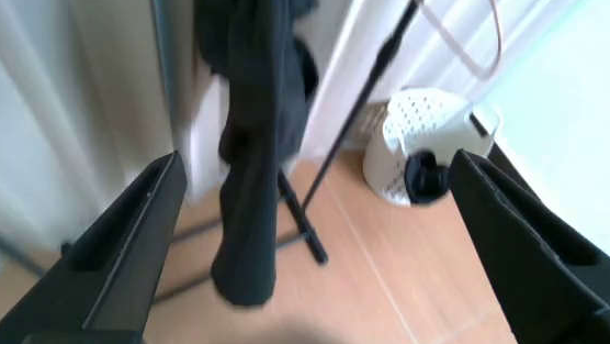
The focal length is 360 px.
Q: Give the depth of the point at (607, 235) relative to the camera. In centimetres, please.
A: 143.5 centimetres.
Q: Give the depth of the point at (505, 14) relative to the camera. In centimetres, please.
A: 115.4 centimetres.
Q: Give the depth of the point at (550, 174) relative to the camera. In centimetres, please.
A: 156.5 centimetres.
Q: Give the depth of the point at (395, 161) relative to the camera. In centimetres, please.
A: 126.3 centimetres.
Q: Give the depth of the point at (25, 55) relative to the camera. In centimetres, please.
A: 55.3 centimetres.
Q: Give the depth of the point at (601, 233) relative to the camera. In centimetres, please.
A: 144.9 centimetres.
